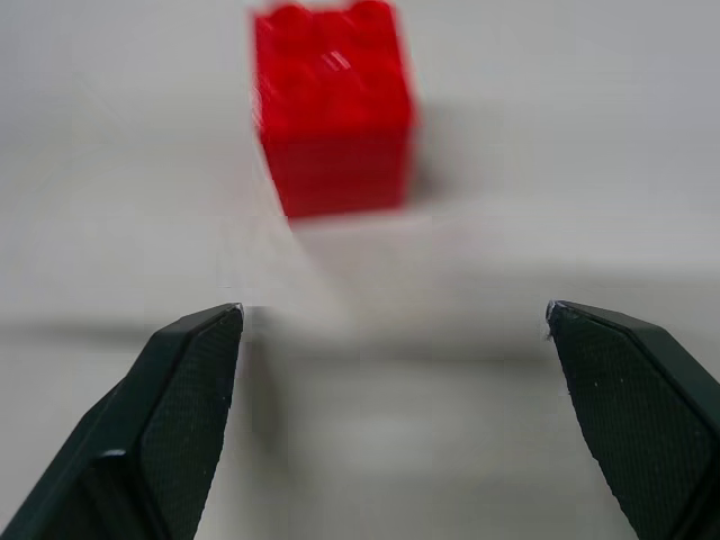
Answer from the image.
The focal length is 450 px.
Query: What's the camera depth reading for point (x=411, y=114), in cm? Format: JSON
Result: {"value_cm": 8.4}
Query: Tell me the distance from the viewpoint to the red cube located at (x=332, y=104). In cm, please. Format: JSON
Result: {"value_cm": 8.5}
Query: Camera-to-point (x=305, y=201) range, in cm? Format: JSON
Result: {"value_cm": 10.6}
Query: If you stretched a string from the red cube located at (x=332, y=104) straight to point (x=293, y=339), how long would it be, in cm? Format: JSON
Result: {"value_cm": 5.4}
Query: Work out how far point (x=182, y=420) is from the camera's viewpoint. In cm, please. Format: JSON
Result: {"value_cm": 6.7}
